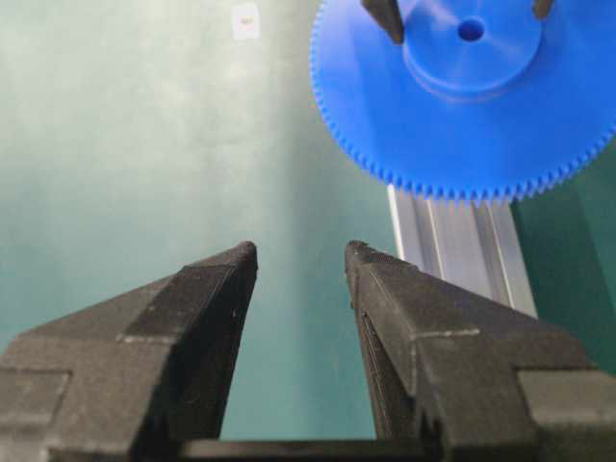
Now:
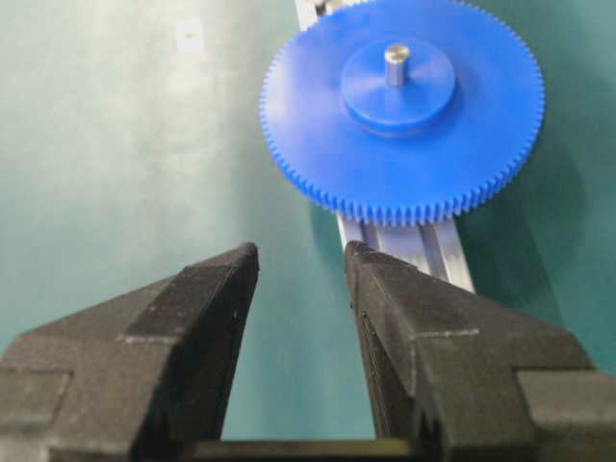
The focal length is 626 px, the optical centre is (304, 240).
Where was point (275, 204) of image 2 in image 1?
[329, 202]
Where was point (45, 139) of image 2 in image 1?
[99, 125]
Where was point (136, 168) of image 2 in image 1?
[189, 159]
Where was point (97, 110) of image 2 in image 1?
[151, 97]
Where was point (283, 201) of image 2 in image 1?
[337, 199]
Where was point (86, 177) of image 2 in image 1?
[139, 166]
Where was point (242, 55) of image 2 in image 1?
[298, 44]
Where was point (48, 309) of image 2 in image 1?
[101, 299]
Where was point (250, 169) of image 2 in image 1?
[304, 165]
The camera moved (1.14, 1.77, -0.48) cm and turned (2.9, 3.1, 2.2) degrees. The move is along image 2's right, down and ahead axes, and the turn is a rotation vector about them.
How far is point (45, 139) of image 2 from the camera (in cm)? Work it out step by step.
Match in image 1: (99, 125)
Lens distortion: small
Without the rotation = (99, 125) rotated by (-2.9, -3.1, -2.2) degrees = (59, 164)
Parallax in y = 164 - 139 = 25 px
Pixels from centre = 164 - 240 = -76 px
Depth = (focal length · move down - pixels from centre · move ahead) / parallax = (626 · 1.77 - (-76) · (-0.48)) / 25 = (1108.02 - 36.48) / 25 = 1071.54 / 25 = 42.9 cm
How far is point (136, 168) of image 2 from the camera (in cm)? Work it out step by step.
Match in image 1: (189, 159)
Lens distortion: small
Without the rotation = (189, 159) rotated by (-2.9, -3.1, -2.2) degrees = (152, 195)
Parallax in y = 195 - 168 = 27 px
Pixels from centre = 195 - 240 = -45 px
Depth = (focal length · move down - pixels from centre · move ahead) / parallax = (626 · 1.77 - (-45) · (-0.48)) / 27 = (1108.02 - 21.6) / 27 = 1086.42 / 27 = 40.2 cm
